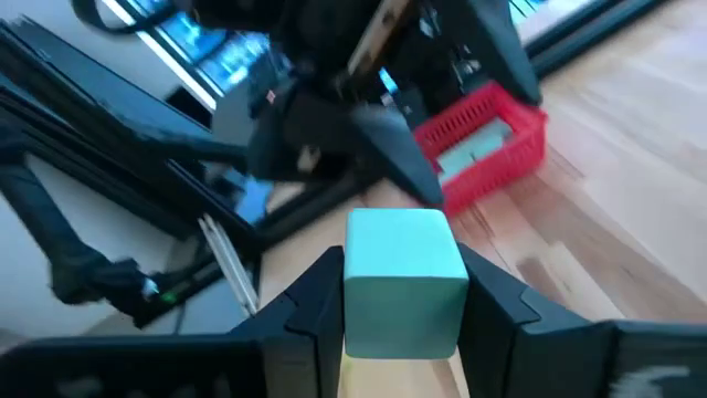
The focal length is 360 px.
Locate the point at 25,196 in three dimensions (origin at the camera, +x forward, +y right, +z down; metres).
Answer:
(0.529, -0.500, -0.007)

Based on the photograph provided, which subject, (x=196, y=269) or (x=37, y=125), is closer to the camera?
(x=196, y=269)

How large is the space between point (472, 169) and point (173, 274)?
565 mm

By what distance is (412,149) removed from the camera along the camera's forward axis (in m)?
0.147

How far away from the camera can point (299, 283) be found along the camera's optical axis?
80 mm

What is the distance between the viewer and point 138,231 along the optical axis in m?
2.925

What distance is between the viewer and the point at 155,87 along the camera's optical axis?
9.337 feet

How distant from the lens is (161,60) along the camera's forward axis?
2798mm

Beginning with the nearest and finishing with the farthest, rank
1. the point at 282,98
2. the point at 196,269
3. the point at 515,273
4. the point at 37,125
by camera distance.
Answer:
the point at 282,98 → the point at 515,273 → the point at 196,269 → the point at 37,125

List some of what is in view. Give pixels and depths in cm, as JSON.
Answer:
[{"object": "teal block", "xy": [403, 278], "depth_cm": 8.1}, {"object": "red bin", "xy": [486, 137], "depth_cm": 42.2}]

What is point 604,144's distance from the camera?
1.151ft

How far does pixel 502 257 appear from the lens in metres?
0.335

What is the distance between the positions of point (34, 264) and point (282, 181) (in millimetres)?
3116

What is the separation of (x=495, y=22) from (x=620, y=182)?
0.921ft

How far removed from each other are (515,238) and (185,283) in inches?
21.90

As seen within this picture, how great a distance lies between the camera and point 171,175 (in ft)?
1.504

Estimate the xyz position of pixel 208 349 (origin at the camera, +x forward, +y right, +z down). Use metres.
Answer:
(0.036, -0.015, 0.015)

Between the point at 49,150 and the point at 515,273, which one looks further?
the point at 49,150
